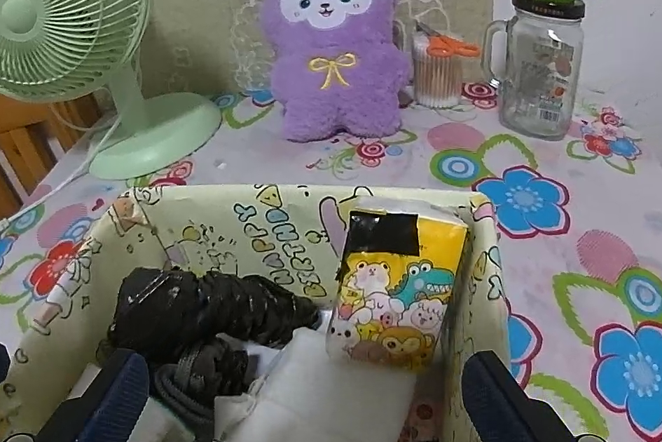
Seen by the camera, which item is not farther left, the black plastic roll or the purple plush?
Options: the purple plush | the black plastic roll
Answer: the purple plush
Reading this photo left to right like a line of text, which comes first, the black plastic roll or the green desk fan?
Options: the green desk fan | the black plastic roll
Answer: the green desk fan
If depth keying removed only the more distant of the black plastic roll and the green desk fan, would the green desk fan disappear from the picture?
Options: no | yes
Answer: yes
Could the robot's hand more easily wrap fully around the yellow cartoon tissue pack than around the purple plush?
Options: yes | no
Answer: yes
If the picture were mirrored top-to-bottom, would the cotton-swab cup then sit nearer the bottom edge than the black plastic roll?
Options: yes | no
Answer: yes
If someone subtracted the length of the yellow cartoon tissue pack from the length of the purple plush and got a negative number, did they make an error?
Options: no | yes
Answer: yes
